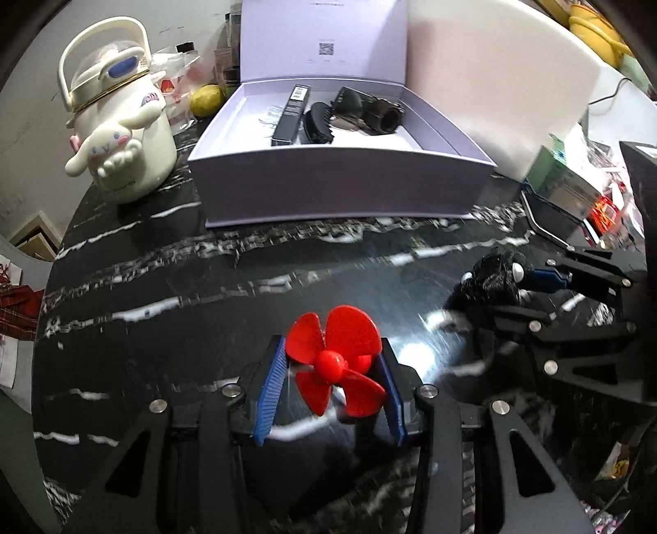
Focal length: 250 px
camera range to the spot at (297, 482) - 90 millimeters.
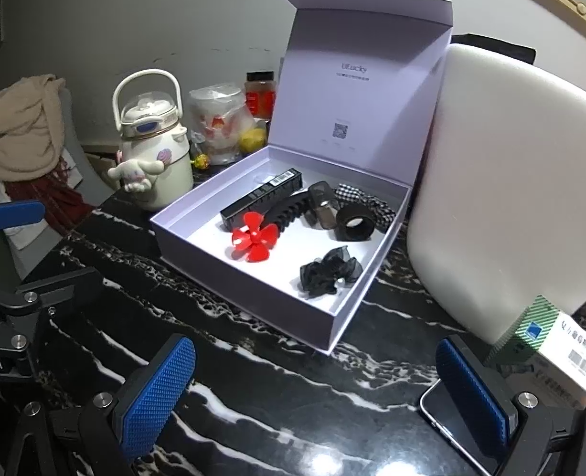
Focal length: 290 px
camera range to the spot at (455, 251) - 256 millimeters.
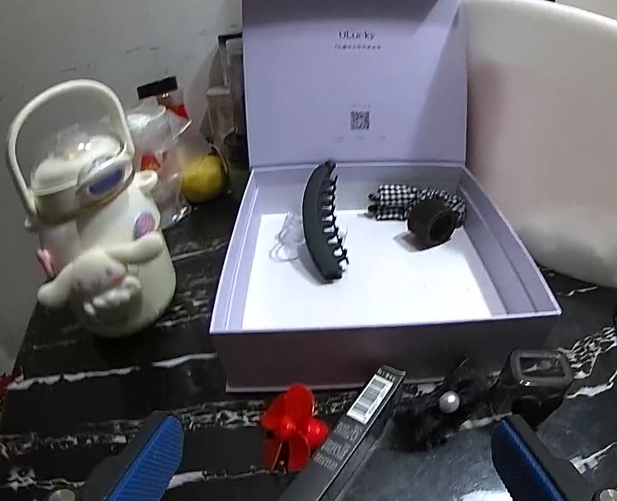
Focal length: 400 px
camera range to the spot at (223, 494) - 193 millimeters.
